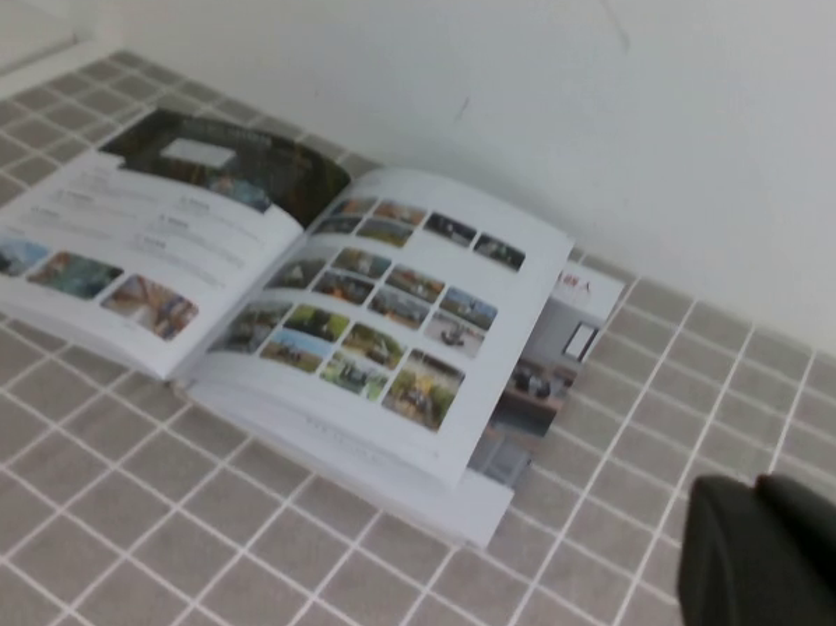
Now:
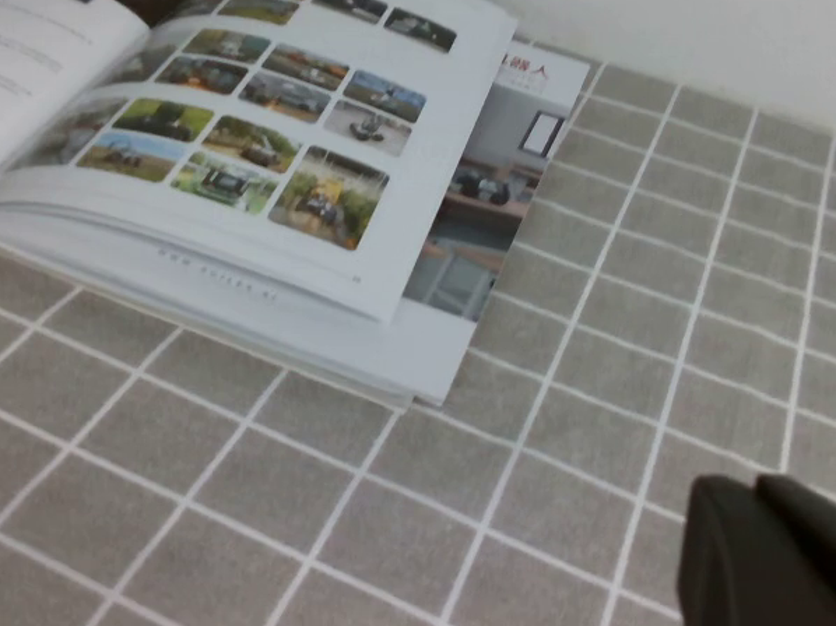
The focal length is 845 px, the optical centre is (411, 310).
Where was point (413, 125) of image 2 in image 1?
[486, 332]
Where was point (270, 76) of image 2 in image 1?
[389, 291]
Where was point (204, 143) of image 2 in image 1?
[343, 344]
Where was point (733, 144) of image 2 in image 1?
[729, 356]
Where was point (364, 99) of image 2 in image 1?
[453, 311]
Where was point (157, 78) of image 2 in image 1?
[313, 288]
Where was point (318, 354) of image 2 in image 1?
[405, 504]
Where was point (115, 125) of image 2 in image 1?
[284, 325]
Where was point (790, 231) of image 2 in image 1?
[761, 434]
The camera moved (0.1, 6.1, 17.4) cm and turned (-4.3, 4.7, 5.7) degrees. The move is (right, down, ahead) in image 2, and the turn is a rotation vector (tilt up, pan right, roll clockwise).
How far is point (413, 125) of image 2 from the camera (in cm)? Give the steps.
Match in image 1: (486, 332)
Lens distortion: small
Without the rotation = (486, 332) rotated by (4.3, -4.7, -5.7) degrees = (415, 265)
Disparity in y = 265 - 125 = 140 px
Pixels from centre = 265 - 310 = -45 px
Depth = (focal length * move down - pixels from centre * move ahead) / disparity = (845 * 6.1 - (-45) * 17.4) / 140 = (5154.5 - (-783)) / 140 = 5937.5 / 140 = 42.4 cm
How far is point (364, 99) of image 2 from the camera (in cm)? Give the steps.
Match in image 1: (453, 311)
Lens distortion: small
Without the rotation = (453, 311) rotated by (4.3, -4.7, -5.7) degrees = (380, 247)
Disparity in y = 247 - 99 = 148 px
Pixels from centre = 247 - 310 = -63 px
Depth = (focal length * move down - pixels from centre * move ahead) / disparity = (845 * 6.1 - (-63) * 17.4) / 148 = (5154.5 - (-1096.2)) / 148 = 6250.7 / 148 = 42.2 cm
